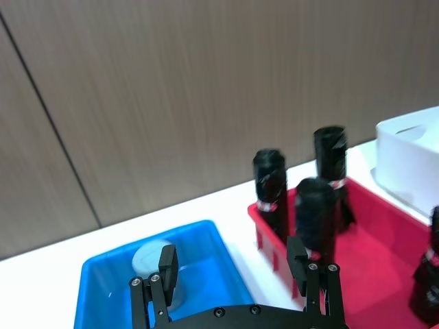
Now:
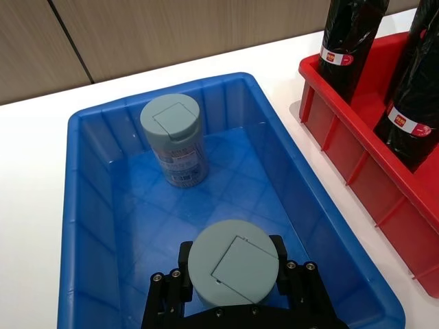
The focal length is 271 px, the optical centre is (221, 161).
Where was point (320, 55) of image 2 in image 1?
[257, 204]
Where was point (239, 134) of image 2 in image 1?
[210, 263]
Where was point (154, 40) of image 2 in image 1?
[149, 193]
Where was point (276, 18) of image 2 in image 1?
[238, 169]
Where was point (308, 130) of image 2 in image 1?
[264, 255]
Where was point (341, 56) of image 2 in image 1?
[269, 205]
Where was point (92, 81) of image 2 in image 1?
[100, 225]
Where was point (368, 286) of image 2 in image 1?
out of view
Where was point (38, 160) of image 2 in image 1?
[51, 298]
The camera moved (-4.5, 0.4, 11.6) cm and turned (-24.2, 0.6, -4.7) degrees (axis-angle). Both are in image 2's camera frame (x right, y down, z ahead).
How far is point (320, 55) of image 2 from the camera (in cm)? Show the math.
Same point in image 1: (257, 204)
Lens distortion: small
Without the rotation = (257, 204) rotated by (24.2, -0.6, 4.7) degrees = (256, 90)
Disparity in x = 256 - 320 = -64 px
Pixels from centre = 256 - 221 = 35 px
Depth = (focal length * move right - pixels from centre * move ahead) / disparity = (271 * (-4.5) - 35 * 11.6) / (-64) = (-1219.5 - 406) / (-64) = -1625.5 / (-64) = 25.4 cm
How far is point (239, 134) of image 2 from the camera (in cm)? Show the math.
Same point in image 1: (210, 263)
Lens distortion: small
Without the rotation = (210, 263) rotated by (24.2, -0.6, 4.7) degrees = (205, 143)
Disparity in x = 205 - 239 = -34 px
Pixels from centre = 205 - 221 = -16 px
Depth = (focal length * move right - pixels from centre * move ahead) / disparity = (271 * (-4.5) - (-16) * 11.6) / (-34) = (-1219.5 - (-185.6)) / (-34) = -1033.9 / (-34) = 30.4 cm
